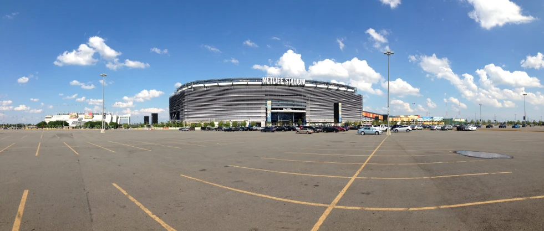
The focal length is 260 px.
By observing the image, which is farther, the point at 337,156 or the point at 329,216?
the point at 337,156

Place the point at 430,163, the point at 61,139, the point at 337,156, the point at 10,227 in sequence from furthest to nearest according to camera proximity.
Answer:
the point at 61,139 → the point at 337,156 → the point at 430,163 → the point at 10,227

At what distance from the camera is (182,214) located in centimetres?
516

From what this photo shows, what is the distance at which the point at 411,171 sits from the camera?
9.42 metres

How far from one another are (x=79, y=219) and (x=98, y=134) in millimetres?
53207

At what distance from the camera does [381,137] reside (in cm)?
3347

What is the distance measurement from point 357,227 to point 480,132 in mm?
51488

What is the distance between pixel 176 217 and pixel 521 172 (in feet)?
36.0

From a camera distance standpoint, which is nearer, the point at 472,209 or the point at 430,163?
the point at 472,209

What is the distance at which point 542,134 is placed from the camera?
109 feet

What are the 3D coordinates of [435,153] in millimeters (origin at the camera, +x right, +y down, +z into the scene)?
(9192, 2126, 14688)

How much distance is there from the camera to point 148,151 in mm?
16828

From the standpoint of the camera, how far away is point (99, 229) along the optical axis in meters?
4.54

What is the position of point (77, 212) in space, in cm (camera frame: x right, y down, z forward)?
(-394, 198, 529)

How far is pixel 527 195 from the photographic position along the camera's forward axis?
20.1 ft

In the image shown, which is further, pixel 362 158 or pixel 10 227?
pixel 362 158

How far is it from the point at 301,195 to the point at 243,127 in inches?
2871

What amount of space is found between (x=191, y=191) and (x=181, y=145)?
15.0 m

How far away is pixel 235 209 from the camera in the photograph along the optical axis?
17.9ft

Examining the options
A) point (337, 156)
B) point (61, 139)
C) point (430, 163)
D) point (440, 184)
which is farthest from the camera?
point (61, 139)

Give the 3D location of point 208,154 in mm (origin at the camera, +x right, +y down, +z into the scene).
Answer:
(-3712, 2259, 15164)

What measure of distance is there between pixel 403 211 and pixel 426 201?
1.01 m

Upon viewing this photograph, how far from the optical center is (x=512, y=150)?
49.9 ft
